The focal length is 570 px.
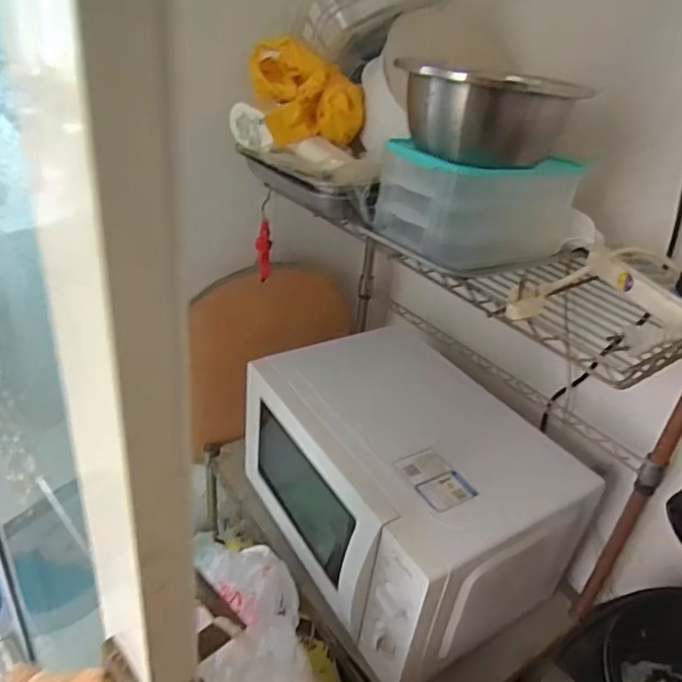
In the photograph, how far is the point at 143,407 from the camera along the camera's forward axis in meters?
0.259

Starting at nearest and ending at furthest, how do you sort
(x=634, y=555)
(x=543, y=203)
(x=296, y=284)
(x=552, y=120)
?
(x=552, y=120), (x=543, y=203), (x=634, y=555), (x=296, y=284)

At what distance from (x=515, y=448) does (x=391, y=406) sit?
0.183 meters

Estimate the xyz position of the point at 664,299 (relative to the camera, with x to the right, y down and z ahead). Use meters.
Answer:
(0.322, -0.041, 0.567)

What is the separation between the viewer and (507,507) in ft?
2.164

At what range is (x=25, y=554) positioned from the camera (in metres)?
1.047

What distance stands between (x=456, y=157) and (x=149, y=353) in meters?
0.431

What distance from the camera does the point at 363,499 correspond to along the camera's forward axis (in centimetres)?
65.5

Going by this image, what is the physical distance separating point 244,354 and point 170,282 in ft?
2.834

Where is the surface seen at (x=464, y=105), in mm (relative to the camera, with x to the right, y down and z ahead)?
(119, -227, 549)

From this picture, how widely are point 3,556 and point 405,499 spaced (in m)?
0.786

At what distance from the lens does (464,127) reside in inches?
22.09

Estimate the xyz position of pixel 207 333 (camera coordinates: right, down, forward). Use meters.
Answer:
(-0.243, -0.014, 1.036)

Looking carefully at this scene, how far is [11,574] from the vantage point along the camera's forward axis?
3.407 feet

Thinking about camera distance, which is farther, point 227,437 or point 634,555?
point 227,437

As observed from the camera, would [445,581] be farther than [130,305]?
Yes

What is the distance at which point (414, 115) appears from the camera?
0.586m

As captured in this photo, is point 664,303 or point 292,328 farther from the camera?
point 292,328

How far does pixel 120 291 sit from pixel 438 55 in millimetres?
650

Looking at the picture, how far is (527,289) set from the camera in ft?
1.702

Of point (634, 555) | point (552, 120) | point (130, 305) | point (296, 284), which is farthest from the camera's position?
point (296, 284)

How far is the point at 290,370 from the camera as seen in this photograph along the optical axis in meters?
0.887

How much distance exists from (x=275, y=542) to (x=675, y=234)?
0.709m
